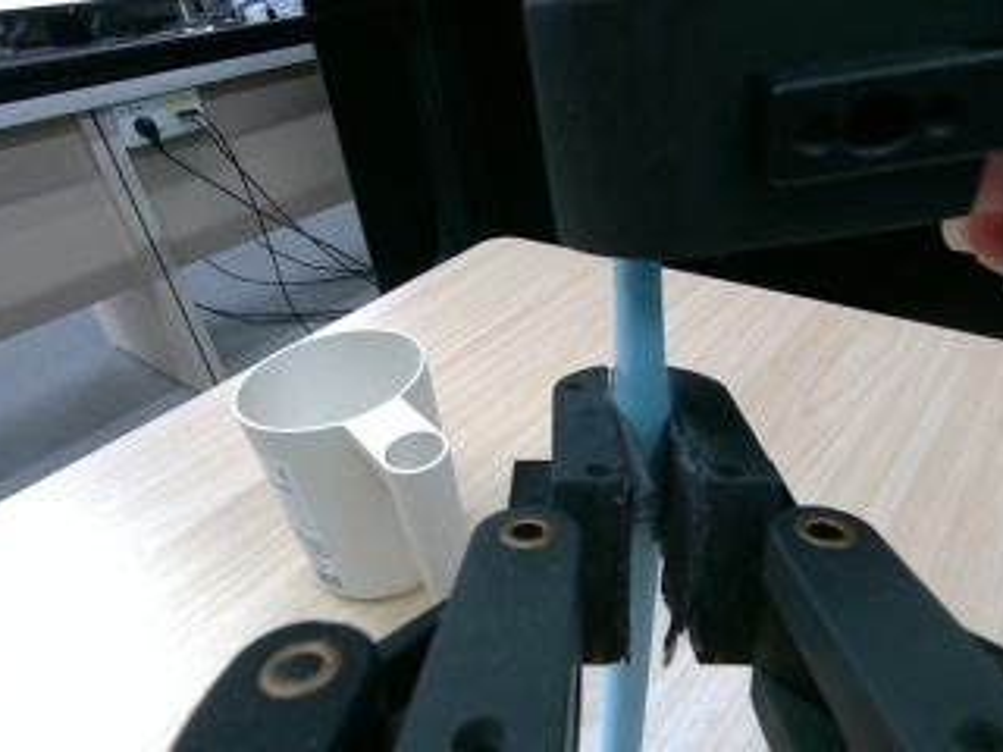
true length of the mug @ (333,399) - 11.4 centimetres
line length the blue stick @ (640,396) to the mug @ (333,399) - 24.8 centimetres
